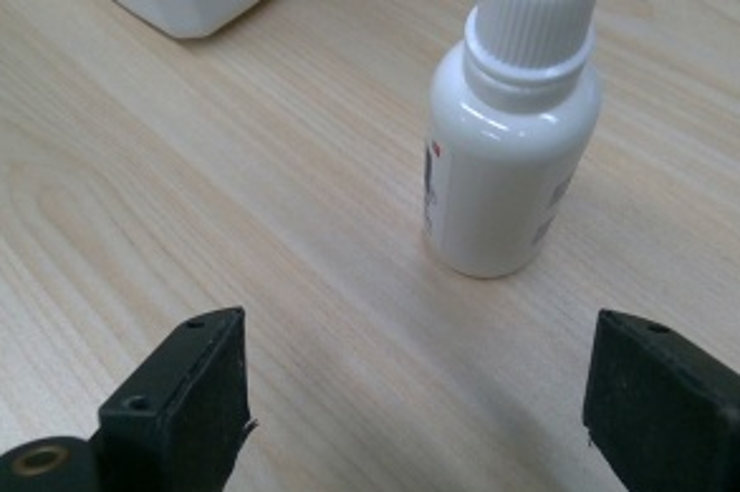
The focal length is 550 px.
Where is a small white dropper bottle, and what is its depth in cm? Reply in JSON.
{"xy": [511, 162], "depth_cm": 9.7}
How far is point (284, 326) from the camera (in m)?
0.138
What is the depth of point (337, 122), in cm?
16.1
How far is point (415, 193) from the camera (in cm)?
15.0
